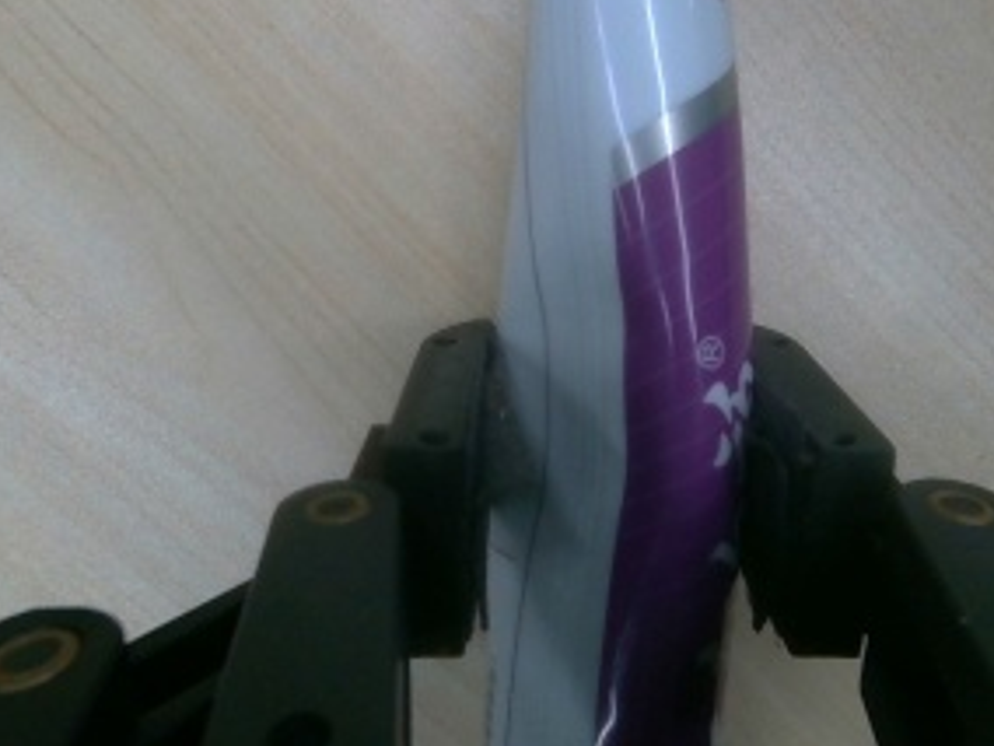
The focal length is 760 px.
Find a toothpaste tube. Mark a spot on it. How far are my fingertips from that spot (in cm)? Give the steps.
Where the fingertips would meet: at (590, 373), depth ~ 11.2 cm
Toothpaste tube: at (628, 373), depth ~ 7.7 cm
Forward = object depth - fingertip depth = 7.7 - 11.2 = -3.5 cm
Right of the fingertips ~ 0.1 cm
Down from the fingertips ~ -0.2 cm
Straight-line distance = sqrt(forward**2 + right**2 + down**2) = sqrt((-3.5)**2 + 0.1**2 + (-0.2)**2) = 3.5 cm
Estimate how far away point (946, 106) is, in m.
0.11
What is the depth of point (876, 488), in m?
0.07
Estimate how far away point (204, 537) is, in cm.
11.9
